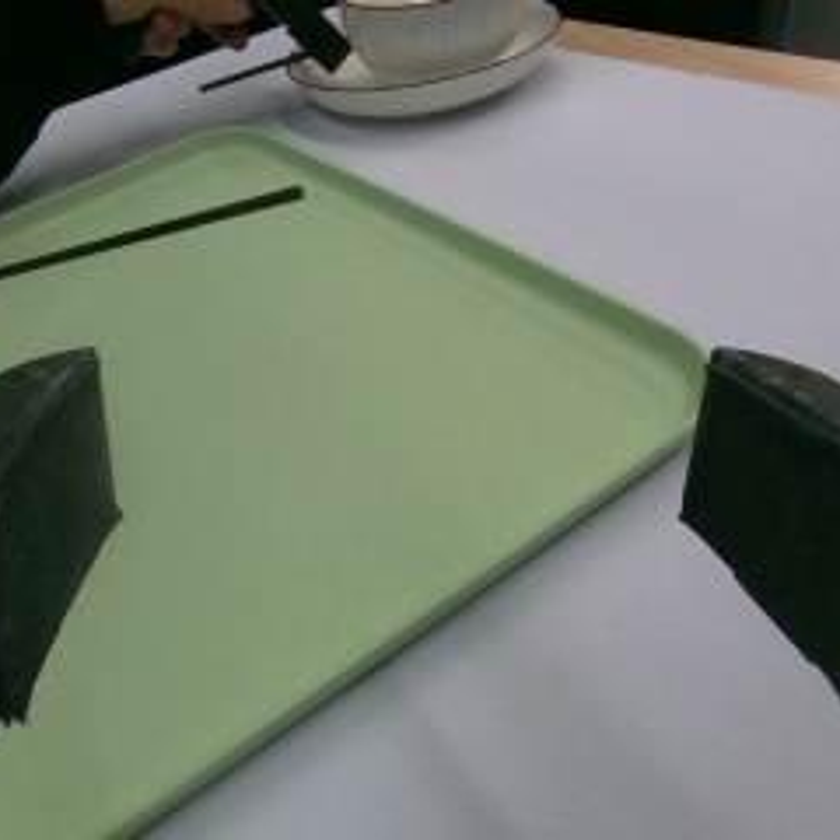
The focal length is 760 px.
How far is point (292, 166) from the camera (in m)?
0.443
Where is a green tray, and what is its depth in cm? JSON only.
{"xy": [390, 400], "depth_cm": 27.4}
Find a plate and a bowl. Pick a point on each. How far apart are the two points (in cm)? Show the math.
Plate: at (362, 96), depth ≈ 44.4 cm
Bowl: at (418, 40), depth ≈ 43.3 cm
Offset in the image plane ≈ 4.2 cm
Depth offset = 44.4 - 43.3 = 1.1 cm
Total distance = sqrt(offset in the image plane^2 + depth offset^2) = sqrt(4.2^2 + 1.1^2) = 4.3 cm
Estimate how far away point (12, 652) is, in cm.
7.4
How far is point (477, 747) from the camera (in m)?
0.179
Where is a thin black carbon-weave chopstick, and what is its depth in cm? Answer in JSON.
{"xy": [292, 194], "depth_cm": 41.1}
